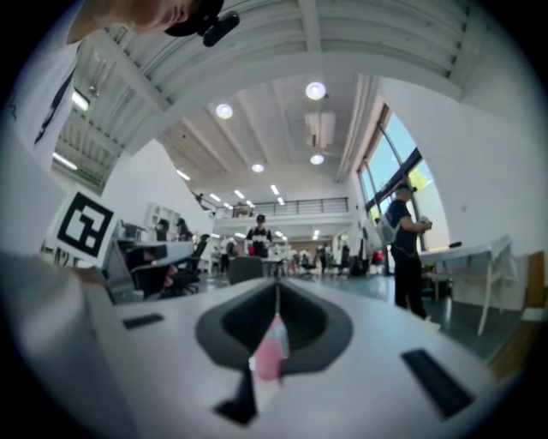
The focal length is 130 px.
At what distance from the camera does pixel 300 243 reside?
755.3 cm

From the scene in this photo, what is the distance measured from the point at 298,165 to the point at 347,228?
4.438 metres

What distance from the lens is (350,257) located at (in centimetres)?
444.1

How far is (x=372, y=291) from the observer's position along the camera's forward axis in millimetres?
2114

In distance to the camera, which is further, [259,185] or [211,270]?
[259,185]

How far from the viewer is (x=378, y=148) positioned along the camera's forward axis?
3.476 meters

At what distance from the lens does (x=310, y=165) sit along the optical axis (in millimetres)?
7031

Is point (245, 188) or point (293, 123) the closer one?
point (293, 123)

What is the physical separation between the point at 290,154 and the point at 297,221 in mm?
3588

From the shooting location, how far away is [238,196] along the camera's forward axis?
25.739ft

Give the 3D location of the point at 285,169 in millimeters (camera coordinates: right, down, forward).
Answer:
(385, -2659, 7207)

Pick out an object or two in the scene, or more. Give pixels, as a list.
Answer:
- bottle (271,351)

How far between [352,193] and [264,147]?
4920 mm

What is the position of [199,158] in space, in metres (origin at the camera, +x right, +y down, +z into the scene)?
(-4.564, -3.285, 6.376)

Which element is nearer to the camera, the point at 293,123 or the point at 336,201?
the point at 293,123

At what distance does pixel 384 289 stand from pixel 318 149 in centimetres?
630.2

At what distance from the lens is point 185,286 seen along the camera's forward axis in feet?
4.311

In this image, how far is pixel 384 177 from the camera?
3350mm
